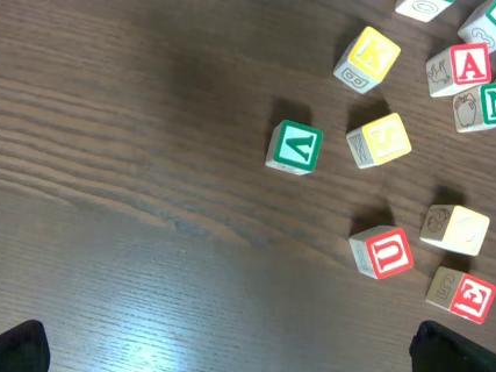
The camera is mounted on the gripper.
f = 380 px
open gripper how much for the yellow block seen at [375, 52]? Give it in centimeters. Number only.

3.1

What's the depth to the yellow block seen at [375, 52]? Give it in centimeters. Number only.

26.5

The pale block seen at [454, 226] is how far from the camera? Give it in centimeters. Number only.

27.2

